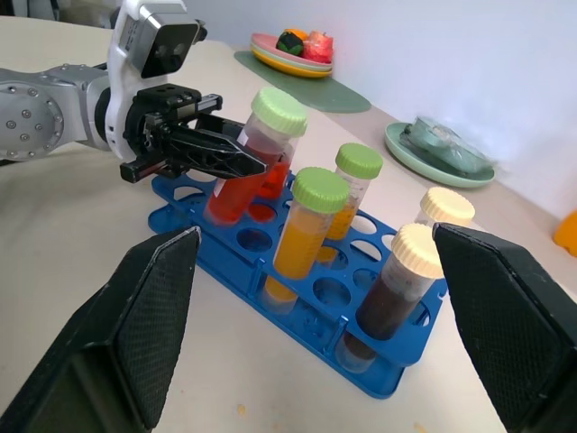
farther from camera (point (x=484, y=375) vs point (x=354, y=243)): point (x=354, y=243)
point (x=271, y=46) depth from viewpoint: 78.1cm
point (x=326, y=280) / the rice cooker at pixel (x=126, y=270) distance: no rice cooker in view
